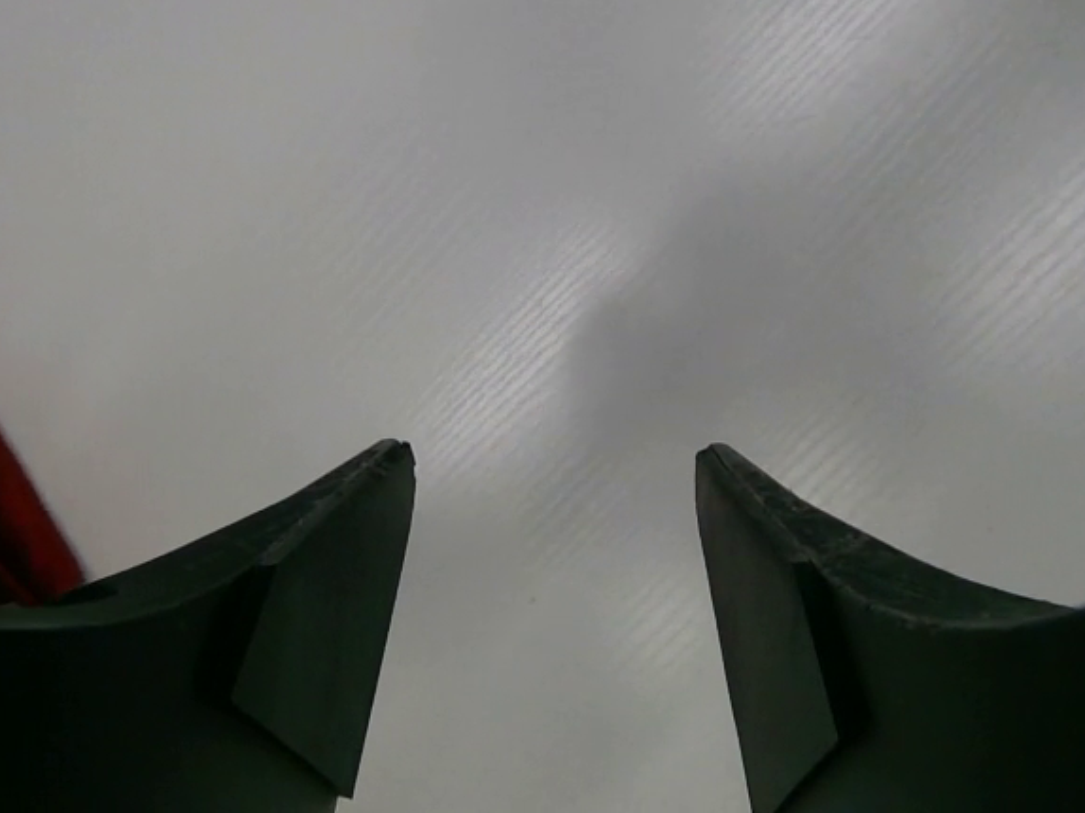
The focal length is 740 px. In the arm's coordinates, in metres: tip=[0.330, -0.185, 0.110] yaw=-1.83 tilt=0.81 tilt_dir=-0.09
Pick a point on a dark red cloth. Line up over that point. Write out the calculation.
Dark red cloth: at (19, 558)
Where the gripper would land: (610, 391)
Offset right in the image ≈ -0.219 m
Offset up in the image ≈ -0.064 m
Image right, in the arm's axes = (cos(yaw), sin(yaw)) = (cos(-1.83), sin(-1.83)) = (-0.256, -0.967)
Image up, in the arm's axes = (-sin(yaw), cos(yaw)) = (0.967, -0.256)
Move = offset right · image right + offset up · image up = -0.219 · (-0.256, -0.967) + (-0.064) · (0.967, -0.256) = (-0.006, 0.228) m
New position = tip + move = (0.330, -0.185) + (-0.006, 0.228) = (0.324, 0.043) m
Length of the move = √((-0.006)² + 0.228²) = 0.228 m
Lined up before moving (within 0.02 m)? 0.228 ≥ 0.02, so no
